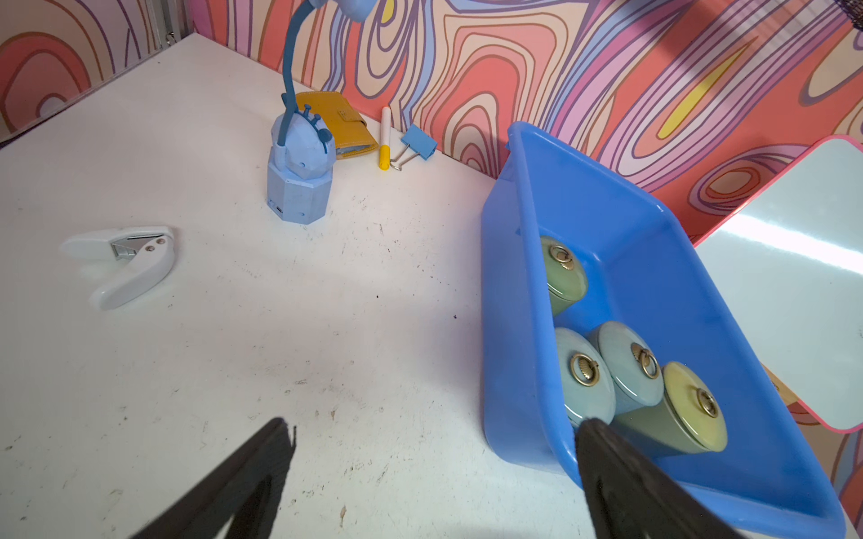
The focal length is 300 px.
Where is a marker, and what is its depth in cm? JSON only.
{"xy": [384, 111], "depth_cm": 48.8}
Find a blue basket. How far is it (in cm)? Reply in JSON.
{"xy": [762, 483], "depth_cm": 28.3}
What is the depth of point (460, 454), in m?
0.27
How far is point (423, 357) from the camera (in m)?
0.30
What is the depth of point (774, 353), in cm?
48.4
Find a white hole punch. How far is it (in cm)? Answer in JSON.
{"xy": [142, 245], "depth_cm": 23.1}
